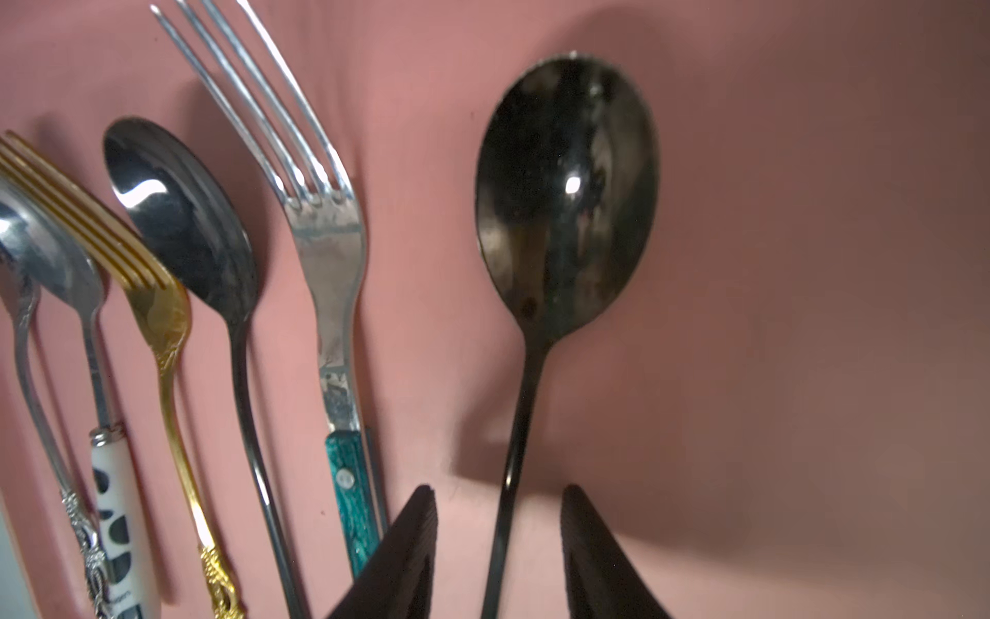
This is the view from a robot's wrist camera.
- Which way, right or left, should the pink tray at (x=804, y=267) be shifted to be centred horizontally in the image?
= left
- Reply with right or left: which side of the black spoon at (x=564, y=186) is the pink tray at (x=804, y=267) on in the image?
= right
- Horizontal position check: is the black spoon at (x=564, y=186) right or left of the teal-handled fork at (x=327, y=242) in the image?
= right
